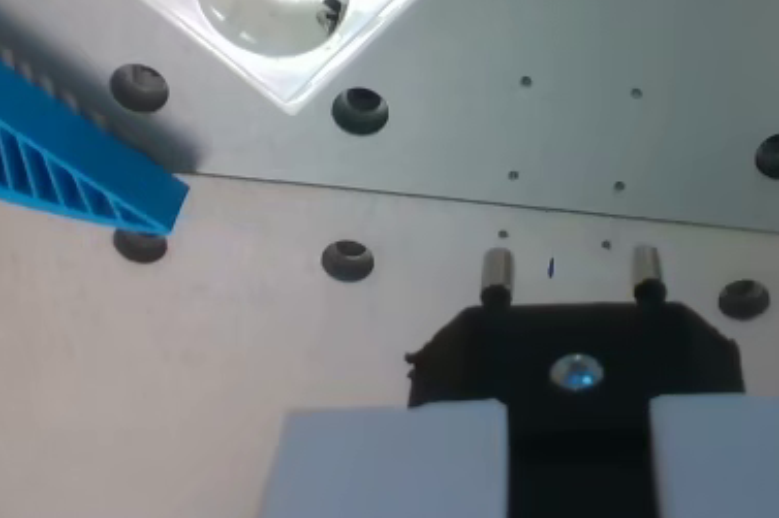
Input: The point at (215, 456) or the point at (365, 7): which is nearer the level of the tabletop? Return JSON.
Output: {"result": "point at (215, 456)"}
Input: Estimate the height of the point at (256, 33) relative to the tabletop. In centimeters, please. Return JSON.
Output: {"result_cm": 4.4}
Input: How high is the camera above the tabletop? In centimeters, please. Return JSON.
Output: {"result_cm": 35.4}
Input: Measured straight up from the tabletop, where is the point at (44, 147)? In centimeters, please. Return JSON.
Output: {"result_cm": 3.3}
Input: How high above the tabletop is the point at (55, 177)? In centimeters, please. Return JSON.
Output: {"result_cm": 3.2}
